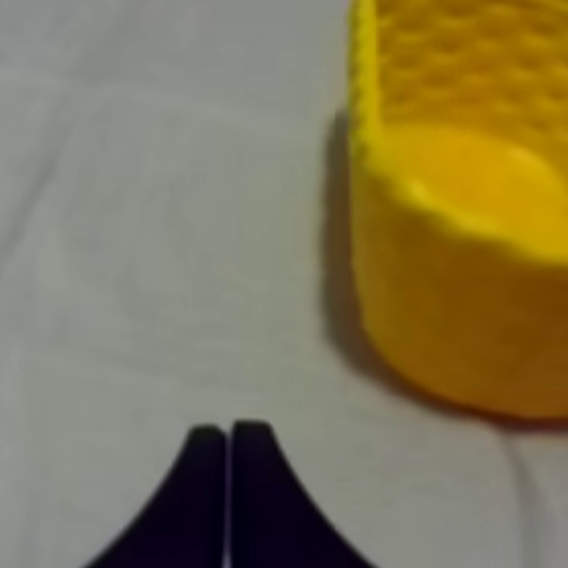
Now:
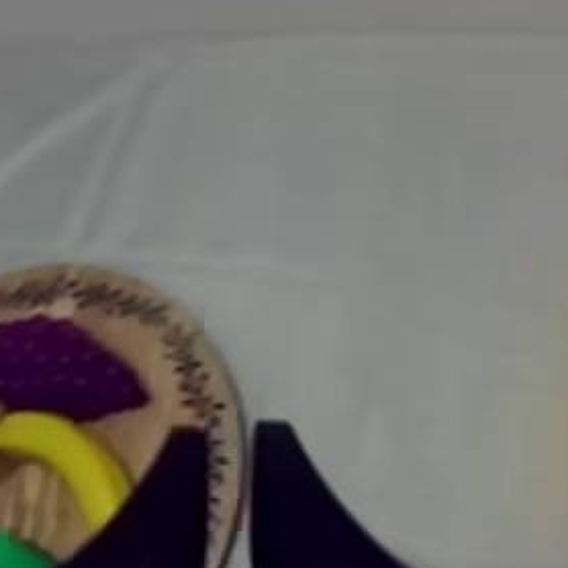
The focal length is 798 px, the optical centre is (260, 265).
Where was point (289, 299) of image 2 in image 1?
out of view
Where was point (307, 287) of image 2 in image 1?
[6, 79]
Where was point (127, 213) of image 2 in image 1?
out of view
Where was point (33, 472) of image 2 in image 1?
out of view
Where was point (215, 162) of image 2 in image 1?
out of view
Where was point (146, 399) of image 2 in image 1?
out of view
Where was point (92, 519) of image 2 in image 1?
out of view
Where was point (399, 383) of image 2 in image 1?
[93, 166]
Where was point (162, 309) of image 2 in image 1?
out of view
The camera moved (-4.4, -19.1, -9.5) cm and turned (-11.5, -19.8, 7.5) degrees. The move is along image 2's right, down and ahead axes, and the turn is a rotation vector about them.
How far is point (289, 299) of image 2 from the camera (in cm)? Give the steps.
Same point in image 1: out of view, so can't triangulate
Depth ≈ 50.8 cm
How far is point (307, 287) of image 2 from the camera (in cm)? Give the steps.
Same point in image 1: (6, 79)
Lens distortion: too large to triangulate
Depth ≈ 51.0 cm
